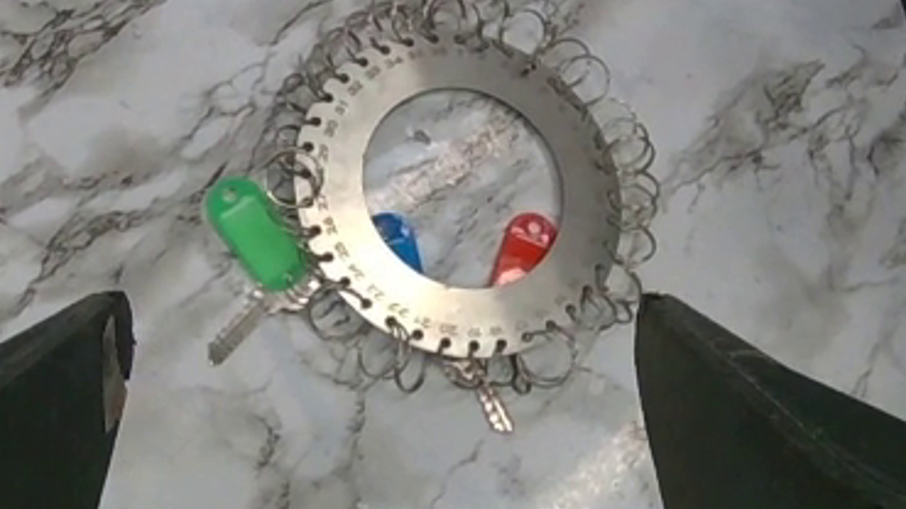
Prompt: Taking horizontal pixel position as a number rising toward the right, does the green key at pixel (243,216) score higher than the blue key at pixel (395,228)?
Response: no

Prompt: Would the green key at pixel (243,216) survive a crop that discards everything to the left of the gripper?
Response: no

